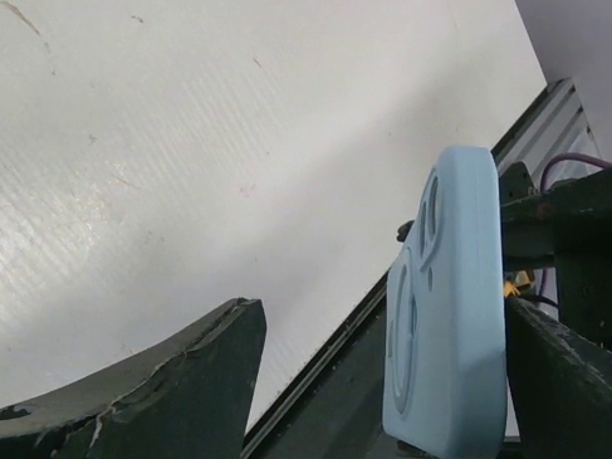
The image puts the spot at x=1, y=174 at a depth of 25 cm.
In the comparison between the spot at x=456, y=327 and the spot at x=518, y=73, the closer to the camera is the spot at x=456, y=327.
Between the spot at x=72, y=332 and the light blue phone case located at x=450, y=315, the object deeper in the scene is the spot at x=72, y=332.
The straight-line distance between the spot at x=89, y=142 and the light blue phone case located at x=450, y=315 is 22 cm.
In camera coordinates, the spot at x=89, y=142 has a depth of 28 cm.
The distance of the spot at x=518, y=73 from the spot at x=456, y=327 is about 54 cm.
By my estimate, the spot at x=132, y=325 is 28 cm from the camera.
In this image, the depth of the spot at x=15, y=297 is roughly 25 cm.
